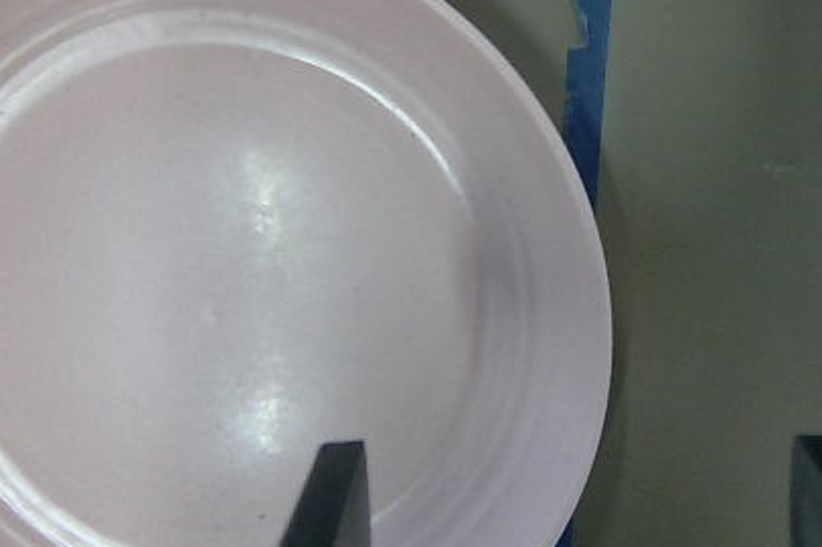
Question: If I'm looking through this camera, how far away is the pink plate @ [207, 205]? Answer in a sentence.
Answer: From where the picture was taken, the pink plate is about 243 mm away.

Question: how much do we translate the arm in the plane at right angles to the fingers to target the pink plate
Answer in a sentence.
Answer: Getting the TCP in line with the pink plate takes 90 mm to the left and 32 mm up.

